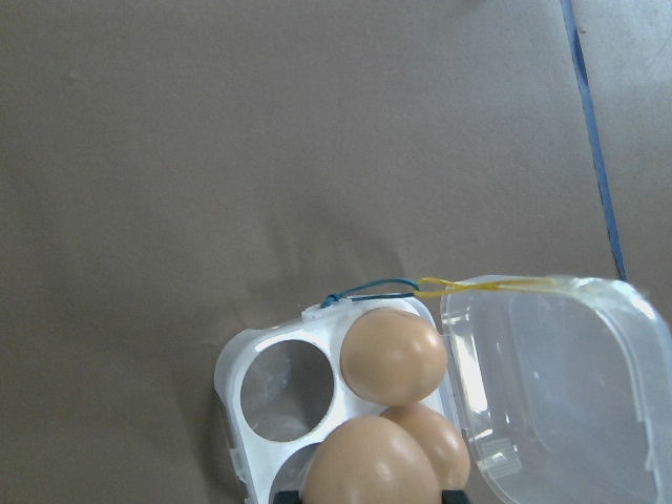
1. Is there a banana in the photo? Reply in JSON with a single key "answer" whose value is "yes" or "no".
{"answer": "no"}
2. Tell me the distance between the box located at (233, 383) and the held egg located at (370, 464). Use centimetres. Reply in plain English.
roughly 6.9 cm
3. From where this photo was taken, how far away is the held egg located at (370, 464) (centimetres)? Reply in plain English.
It's 15.0 cm away.
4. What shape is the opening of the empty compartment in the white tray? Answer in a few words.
Round, like a circle
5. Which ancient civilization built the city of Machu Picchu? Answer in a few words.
The Inca
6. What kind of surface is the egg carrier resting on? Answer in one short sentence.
It is resting on a plain, brownish-grey surface.
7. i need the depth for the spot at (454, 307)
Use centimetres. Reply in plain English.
Around 23.4 cm.
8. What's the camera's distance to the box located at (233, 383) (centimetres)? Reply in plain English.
Looks like 19.5 cm.
